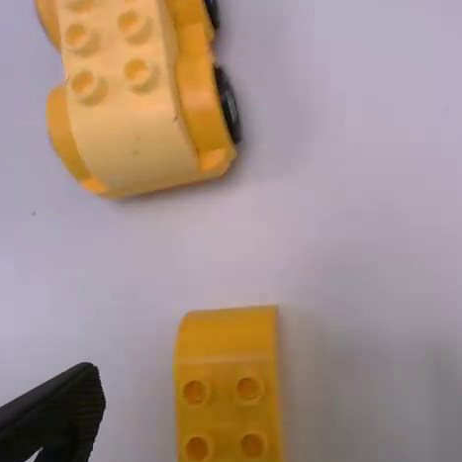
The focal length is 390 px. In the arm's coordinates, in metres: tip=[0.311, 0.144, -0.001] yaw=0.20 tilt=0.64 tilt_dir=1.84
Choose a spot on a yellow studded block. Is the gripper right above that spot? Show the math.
Yellow studded block: pixel (225, 361)
Going straight down, the gripper lands at: (293, 363)
Error right in the picture ≈ -0.019 m
Error up in the picture ≈ 0.004 m
Picture right, in the arm's axes = (cos(yaw), sin(yaw)) = (cos(0.20), sin(0.20)) = (0.980, 0.199)
Picture up, in the arm's axes = (-sin(yaw), cos(yaw)) = (-0.199, 0.980)
Move = error right × picture right + error up × picture up = -0.019 × (0.980, 0.199) + 0.004 × (-0.199, 0.980) = (-0.019, 0.000) m
Goal = tip + move = (0.311, 0.144) + (-0.019, 0.000) = (0.292, 0.144) m
Length of the move = √((-0.019)² + 0.000²) = 0.019 m
Lined up (within 0.02 m)? 0.019 < 0.02, so yes
